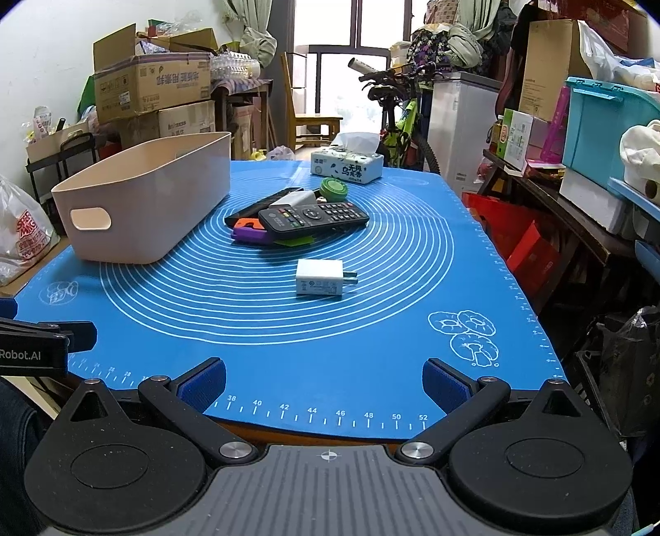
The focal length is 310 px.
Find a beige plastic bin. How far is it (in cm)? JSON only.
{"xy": [140, 206], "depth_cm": 28.8}
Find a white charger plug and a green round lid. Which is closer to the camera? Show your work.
White charger plug: pixel (321, 278), depth ~ 29.5 cm
Green round lid: pixel (335, 188), depth ~ 50.2 cm
Comparison: 29.5 < 50.2
Closer to the camera: white charger plug
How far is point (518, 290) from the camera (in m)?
0.326
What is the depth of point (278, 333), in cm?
26.3
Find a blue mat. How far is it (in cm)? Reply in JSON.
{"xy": [371, 330], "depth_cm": 26.9}
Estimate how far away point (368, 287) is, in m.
0.320
